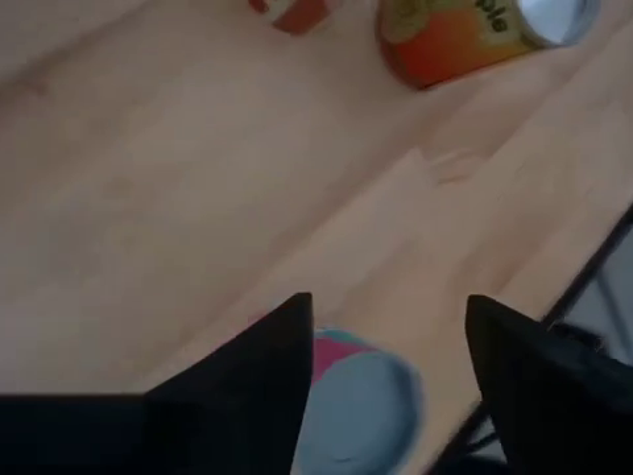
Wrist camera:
For this photo, is point [335, 210] or point [543, 170] closer to the camera? Answer in JSON.
=> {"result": "point [335, 210]"}
For this photo, is point [425, 197] or point [230, 360] closer to the camera? Answer in JSON.
=> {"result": "point [230, 360]"}
For this photo, is point [29, 275] or point [209, 284] closer to the camera? Answer in JSON.
=> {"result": "point [29, 275]"}
Depth of point [110, 366] from the viewer in mm? Answer in JSON.
=> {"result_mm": 210}
Now find how far point [543, 170] is from point [230, 360]. Give it in mm. Answer in JSON.
=> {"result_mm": 338}
Could you work out the distance between point [110, 366] and point [335, 210] in mm? Answer in JSON.
=> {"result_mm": 140}
